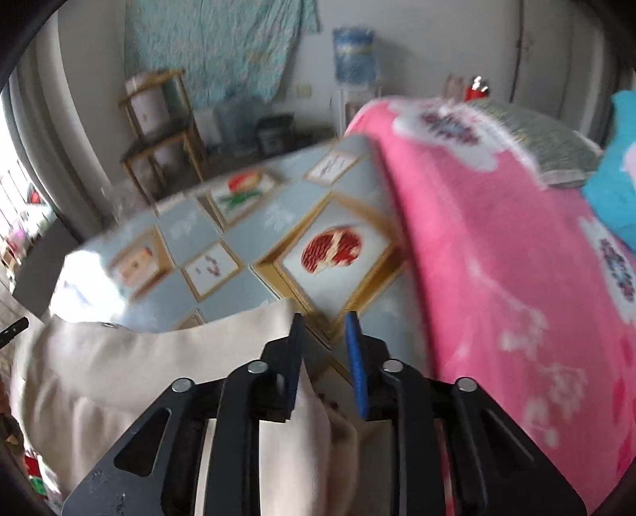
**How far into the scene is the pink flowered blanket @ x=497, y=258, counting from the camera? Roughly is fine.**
Estimated at 195mm.

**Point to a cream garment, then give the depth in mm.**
x=139, y=369, 151mm

